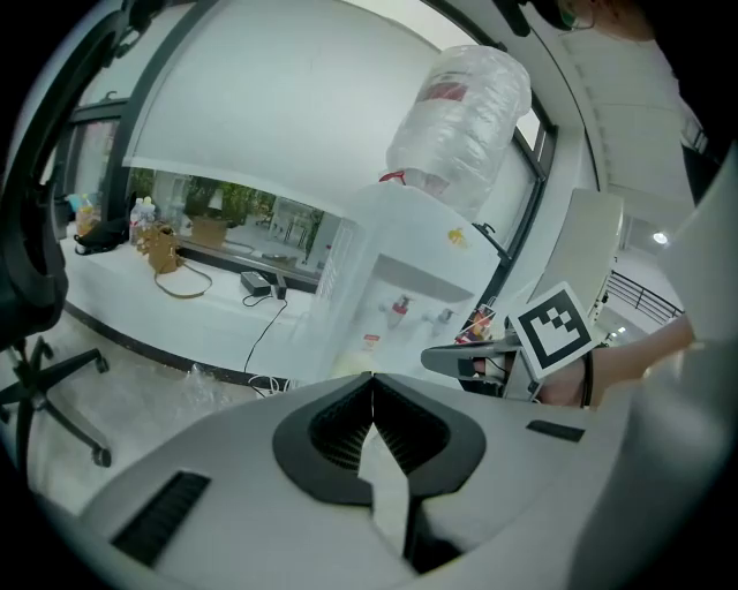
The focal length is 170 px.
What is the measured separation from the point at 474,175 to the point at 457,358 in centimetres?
33.5

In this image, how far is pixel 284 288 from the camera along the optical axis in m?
0.66

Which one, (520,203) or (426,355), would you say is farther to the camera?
(520,203)

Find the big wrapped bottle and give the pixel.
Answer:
(461, 111)

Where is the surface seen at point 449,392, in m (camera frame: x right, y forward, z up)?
(0.038, 0.073, -0.048)

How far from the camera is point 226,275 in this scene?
2.076ft

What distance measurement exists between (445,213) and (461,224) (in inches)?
1.55

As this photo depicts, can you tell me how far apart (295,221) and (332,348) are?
782 mm

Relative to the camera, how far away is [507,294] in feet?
3.98

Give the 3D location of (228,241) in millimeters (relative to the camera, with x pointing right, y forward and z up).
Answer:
(-739, 748, 271)

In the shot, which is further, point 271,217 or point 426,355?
point 271,217

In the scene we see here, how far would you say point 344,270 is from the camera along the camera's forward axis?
292 mm

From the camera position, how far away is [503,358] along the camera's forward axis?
0.479 feet

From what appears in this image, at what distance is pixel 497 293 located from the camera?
1297 mm

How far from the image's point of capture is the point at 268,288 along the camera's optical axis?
0.63 m

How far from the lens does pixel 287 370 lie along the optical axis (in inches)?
25.58

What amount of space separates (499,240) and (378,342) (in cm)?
139.1

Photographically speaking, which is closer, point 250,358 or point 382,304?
point 382,304
